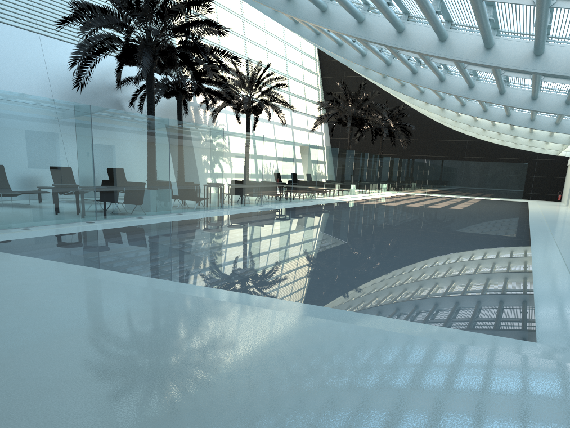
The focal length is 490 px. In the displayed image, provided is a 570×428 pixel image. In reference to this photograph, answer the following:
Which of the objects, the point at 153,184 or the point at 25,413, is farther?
the point at 153,184

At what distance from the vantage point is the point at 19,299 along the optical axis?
5058 mm

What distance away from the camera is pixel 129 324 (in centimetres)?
440

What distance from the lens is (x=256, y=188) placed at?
63.8ft

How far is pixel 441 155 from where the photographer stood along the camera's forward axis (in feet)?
135

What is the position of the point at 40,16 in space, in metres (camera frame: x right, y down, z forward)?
(-8.81, -6.98, 19.28)

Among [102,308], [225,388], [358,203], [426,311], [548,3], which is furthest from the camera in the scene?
[358,203]

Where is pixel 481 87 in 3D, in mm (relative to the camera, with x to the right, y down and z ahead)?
(6248, -3936, 16621)

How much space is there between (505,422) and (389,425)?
0.75 m

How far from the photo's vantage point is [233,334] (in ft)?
13.9

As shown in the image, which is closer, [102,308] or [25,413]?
[25,413]

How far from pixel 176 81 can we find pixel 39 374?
2008 centimetres

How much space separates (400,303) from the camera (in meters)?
5.79

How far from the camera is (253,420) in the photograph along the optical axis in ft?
8.95

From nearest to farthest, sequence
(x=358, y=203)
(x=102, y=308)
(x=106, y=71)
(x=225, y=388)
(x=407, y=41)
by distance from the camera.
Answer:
(x=225, y=388)
(x=102, y=308)
(x=407, y=41)
(x=106, y=71)
(x=358, y=203)

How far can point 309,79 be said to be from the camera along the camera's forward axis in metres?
42.6

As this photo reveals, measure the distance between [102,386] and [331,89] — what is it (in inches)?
1719

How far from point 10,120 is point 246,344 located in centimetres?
848

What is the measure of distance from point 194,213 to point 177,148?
1915mm

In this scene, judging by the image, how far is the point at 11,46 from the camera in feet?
58.7

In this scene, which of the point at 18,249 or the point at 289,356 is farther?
the point at 18,249

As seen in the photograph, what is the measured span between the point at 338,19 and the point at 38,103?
22.5ft

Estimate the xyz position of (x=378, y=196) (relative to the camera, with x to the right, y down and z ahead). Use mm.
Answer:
(6112, -1065, 32666)
